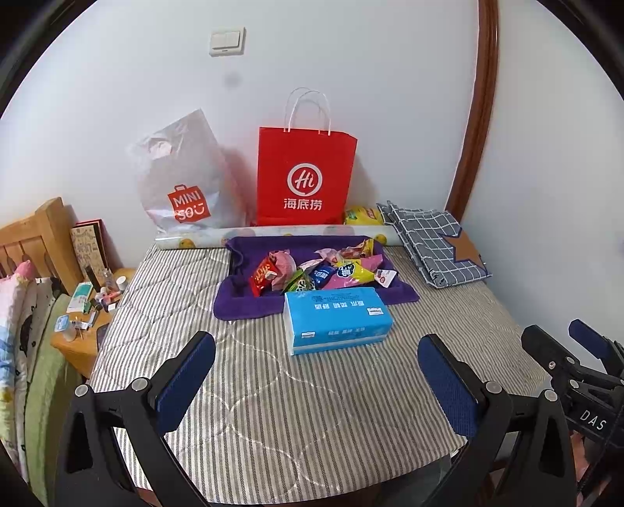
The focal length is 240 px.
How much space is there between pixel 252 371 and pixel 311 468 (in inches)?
6.33

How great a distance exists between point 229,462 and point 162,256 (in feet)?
1.561

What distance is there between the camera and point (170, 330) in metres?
0.343

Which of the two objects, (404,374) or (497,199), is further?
(497,199)

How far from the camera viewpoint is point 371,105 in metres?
0.559

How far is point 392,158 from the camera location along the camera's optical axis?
0.673 meters

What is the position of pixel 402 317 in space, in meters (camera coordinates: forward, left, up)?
(0.439, -0.165, -0.100)

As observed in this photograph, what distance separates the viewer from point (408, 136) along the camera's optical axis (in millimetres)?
633

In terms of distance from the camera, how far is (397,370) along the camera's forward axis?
33.8cm

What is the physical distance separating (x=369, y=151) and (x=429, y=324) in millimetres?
512

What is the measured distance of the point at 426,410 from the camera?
281 mm

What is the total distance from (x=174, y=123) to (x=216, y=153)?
132mm

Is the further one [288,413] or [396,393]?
[396,393]

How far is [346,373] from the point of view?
33.0 centimetres

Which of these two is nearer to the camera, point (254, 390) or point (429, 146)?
point (254, 390)

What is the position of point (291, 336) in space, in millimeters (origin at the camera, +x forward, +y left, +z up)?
(336, 38, -102)

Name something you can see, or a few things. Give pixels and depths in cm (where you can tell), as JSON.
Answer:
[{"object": "clear plastic bag", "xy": [183, 179]}, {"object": "red paper bag", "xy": [306, 176], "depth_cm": 55.3}, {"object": "blue tissue pack", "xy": [337, 320], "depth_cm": 33.9}, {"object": "purple cloth", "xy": [238, 302], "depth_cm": 37.7}, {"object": "striped table cover", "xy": [312, 394], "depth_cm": 29.7}]

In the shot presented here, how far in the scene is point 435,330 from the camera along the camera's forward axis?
0.417 m
